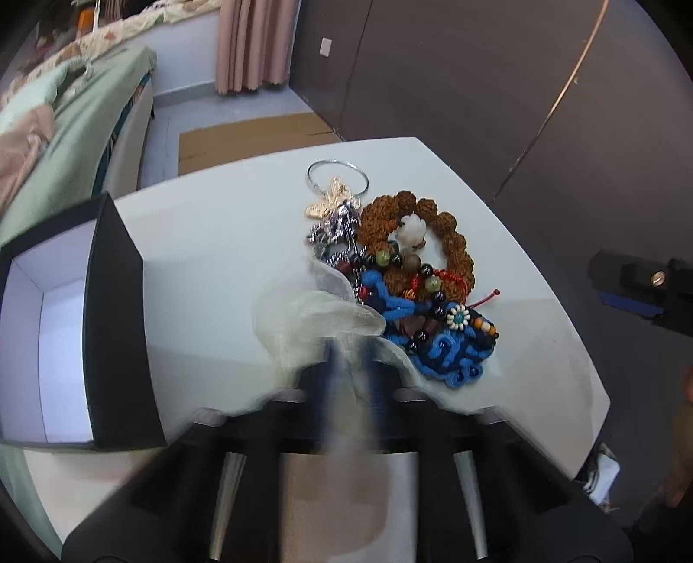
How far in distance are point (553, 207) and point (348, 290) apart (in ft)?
1.814

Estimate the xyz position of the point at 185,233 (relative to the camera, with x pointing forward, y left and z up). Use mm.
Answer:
(153, 108, 30)

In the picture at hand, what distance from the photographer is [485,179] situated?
1.852ft

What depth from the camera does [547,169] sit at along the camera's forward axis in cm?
41.1

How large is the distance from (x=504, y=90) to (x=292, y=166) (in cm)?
56.1

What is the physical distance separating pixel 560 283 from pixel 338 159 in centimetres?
55.7

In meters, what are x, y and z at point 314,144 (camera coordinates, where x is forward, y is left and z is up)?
(1.005, 0.136, 0.554)

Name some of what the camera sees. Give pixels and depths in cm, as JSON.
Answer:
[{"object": "dark grey wall", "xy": [477, 74], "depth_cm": 44.9}]

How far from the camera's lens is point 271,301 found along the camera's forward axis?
144 millimetres

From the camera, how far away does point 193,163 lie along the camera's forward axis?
2.710 ft

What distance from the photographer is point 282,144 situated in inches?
38.18

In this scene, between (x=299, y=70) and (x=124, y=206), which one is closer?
(x=124, y=206)

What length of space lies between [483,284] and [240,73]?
155.0 cm

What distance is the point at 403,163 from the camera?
24.2 cm

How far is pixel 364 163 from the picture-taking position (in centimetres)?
22.9

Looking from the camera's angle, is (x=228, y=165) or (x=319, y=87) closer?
(x=228, y=165)

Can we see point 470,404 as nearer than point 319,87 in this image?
Yes

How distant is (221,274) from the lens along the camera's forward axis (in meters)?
0.145
